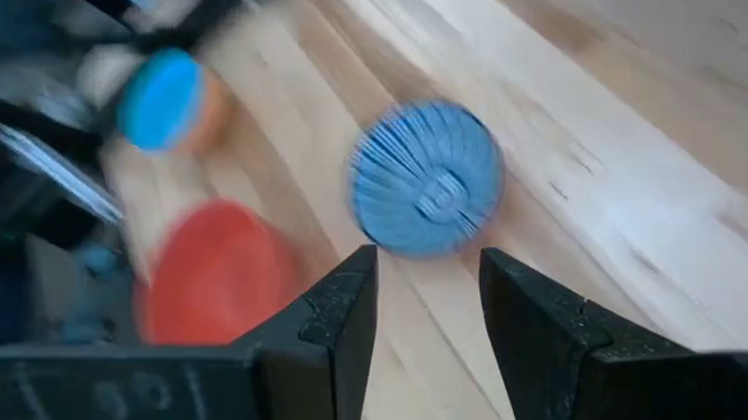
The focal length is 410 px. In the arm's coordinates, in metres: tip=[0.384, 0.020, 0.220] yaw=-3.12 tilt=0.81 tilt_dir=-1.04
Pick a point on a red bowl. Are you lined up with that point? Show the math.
Red bowl: at (224, 278)
Going straight down, the gripper lands at: (548, 308)
Error right in the image ≈ -0.298 m
Error up in the image ≈ 0.034 m
Image right, in the arm's axes = (cos(yaw), sin(yaw)) = (cos(-3.12), sin(-3.12)) = (-1.000, -0.022)
Image up, in the arm's axes = (-sin(yaw), cos(yaw)) = (0.022, -1.000)
Move = error right × image right + error up × image up = -0.298 × (-1.000, -0.022) + 0.034 × (0.022, -1.000) = (0.299, -0.027) m
Target = tip + move = (0.384, 0.020) + (0.299, -0.027) = (0.683, -0.007) m
Distance to move = √(0.299² + (-0.027)²) = 0.300 m
Lined up (within 0.02 m)? 0.300 ≥ 0.02, so no
